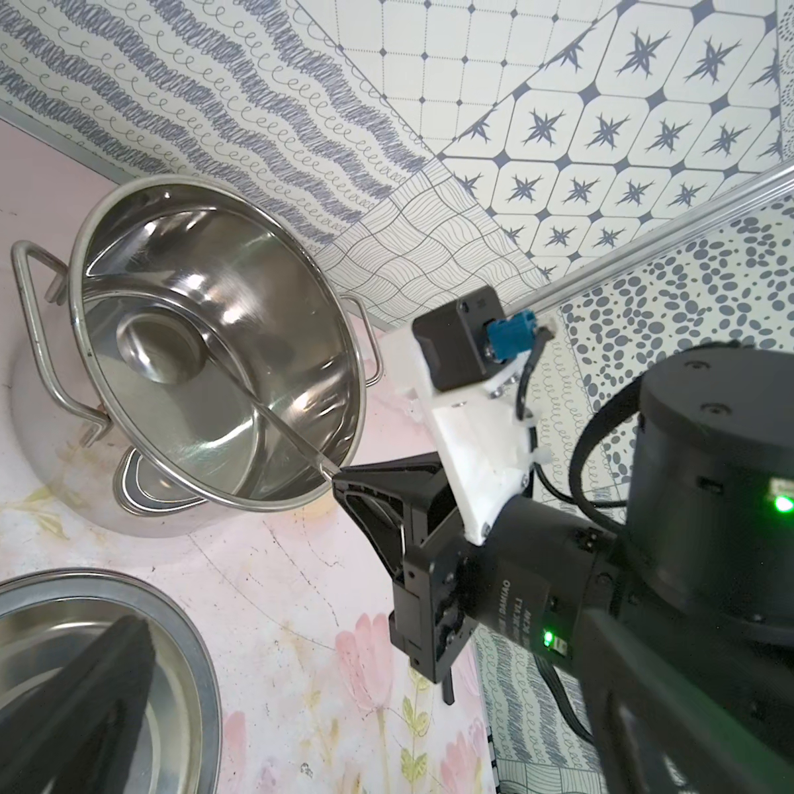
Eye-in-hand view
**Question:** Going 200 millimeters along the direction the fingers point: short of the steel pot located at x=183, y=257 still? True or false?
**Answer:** true

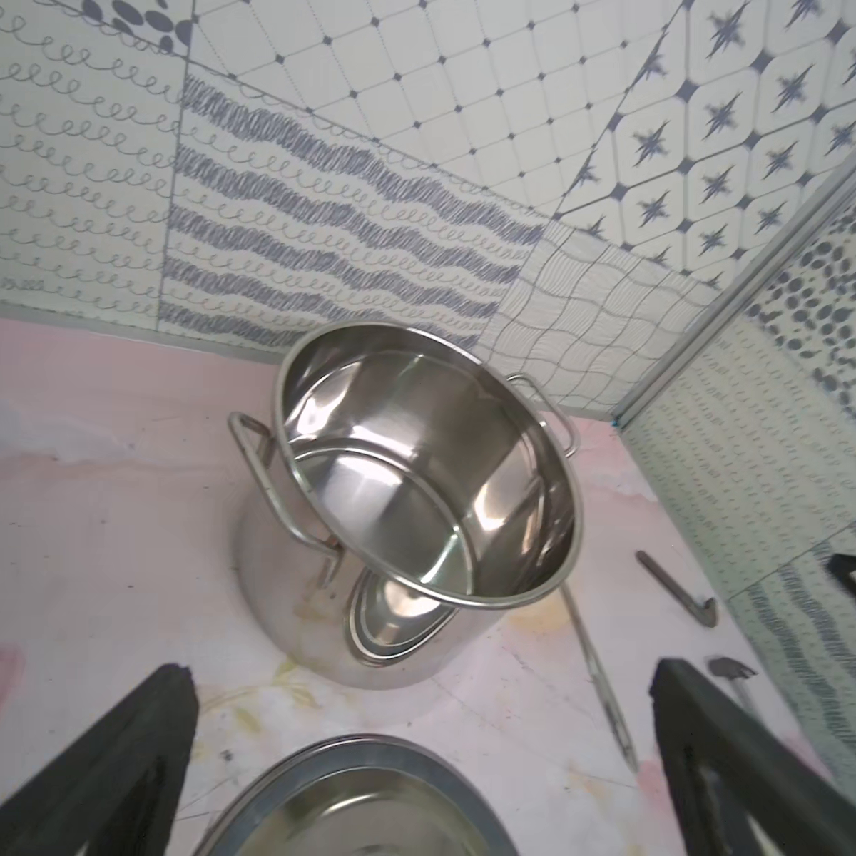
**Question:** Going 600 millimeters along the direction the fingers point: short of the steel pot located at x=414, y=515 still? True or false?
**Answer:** false

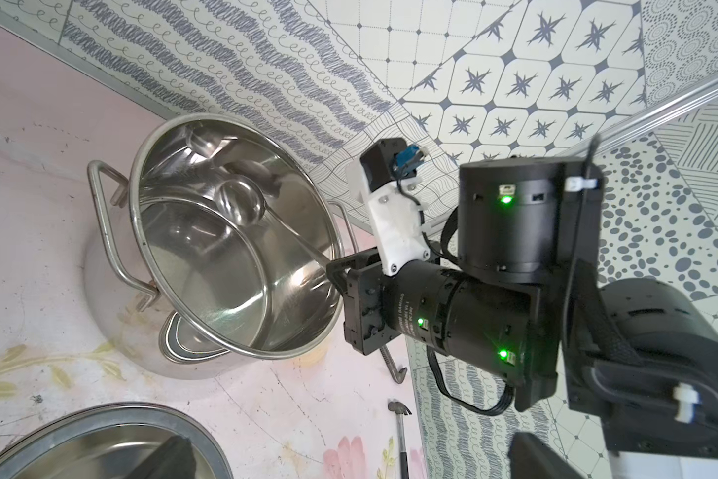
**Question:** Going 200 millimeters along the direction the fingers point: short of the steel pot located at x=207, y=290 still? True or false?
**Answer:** true

